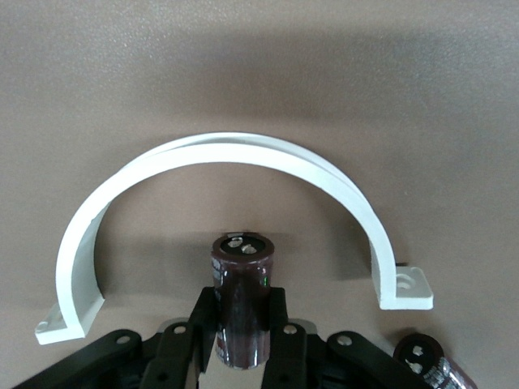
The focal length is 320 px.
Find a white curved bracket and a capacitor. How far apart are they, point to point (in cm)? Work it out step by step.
White curved bracket: pixel (402, 288), depth ≈ 15.5 cm
Capacitor: pixel (242, 254), depth ≈ 14.2 cm
Offset in the image plane ≈ 8.1 cm
Depth offset = 15.5 - 14.2 = 1.3 cm
Distance = √(offset in the image plane² + depth offset²) = √(8.1² + 1.3²) = 8.2 cm
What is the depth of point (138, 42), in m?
0.125
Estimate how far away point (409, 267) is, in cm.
16.7
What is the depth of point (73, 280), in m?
0.147
